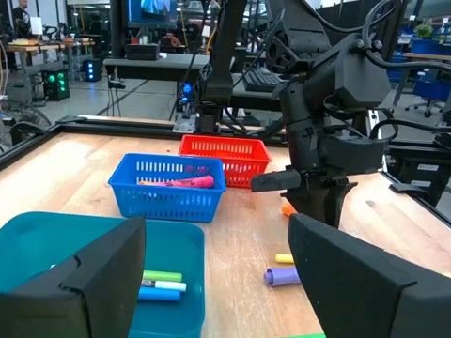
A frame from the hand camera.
Toward the teal bin @ (40,238): must the yellow marker @ (283,257) shift left or right in the frame?
A: right
B: left
B: left
Horizontally in the frame, is the green marker @ (163,276) to the right or left of the hand?
A: left
B: right
A: left
Would the fingertips overshoot the green marker @ (163,276) if the gripper advanced 68 mm?
A: No
B: Yes
A: No
